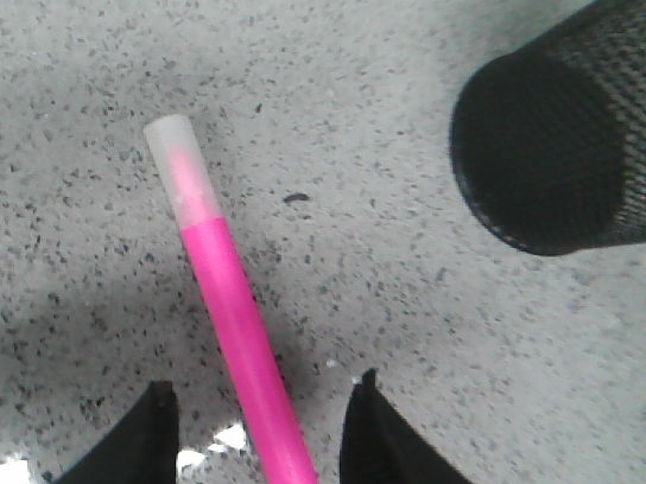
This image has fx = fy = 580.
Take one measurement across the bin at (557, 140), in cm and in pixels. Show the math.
Actual size ≈ 8.2 cm
Edge pixels: (547, 32), (547, 255)
Size in pixels = 255 - 32 = 223 px
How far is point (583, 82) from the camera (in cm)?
16.9
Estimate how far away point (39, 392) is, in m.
0.179
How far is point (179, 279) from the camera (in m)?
0.194
